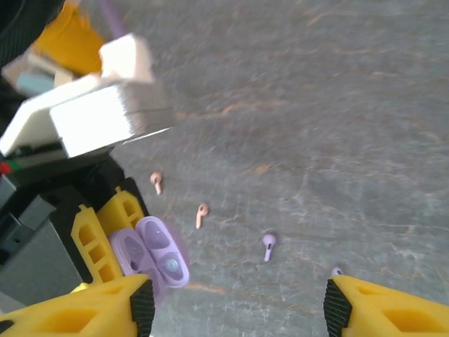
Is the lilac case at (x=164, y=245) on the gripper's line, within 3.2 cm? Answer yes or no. no
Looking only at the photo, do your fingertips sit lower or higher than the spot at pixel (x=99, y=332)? higher
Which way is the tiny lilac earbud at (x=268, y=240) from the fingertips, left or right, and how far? 3.7 cm right
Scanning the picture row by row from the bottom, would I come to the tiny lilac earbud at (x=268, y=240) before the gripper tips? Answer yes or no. no
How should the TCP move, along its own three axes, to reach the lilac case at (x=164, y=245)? 4.4 cm left / 4.2 cm down / 7.3 cm forward
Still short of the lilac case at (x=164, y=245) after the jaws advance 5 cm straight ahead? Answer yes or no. yes
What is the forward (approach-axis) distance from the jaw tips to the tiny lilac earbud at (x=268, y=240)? 23.2 cm
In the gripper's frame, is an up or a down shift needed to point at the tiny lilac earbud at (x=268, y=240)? down
